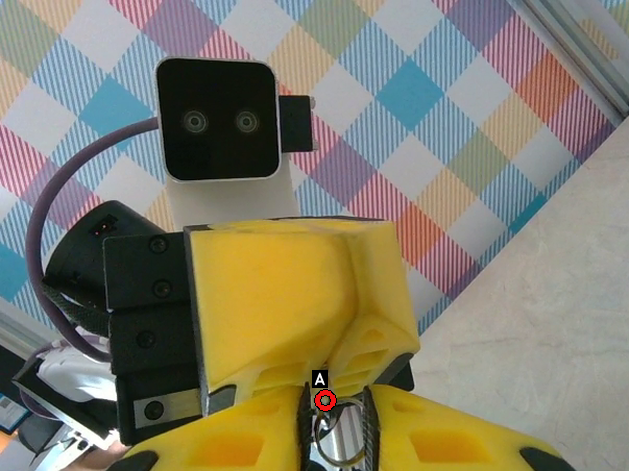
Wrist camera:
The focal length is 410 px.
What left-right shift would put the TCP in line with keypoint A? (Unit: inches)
0.1 inches to the left
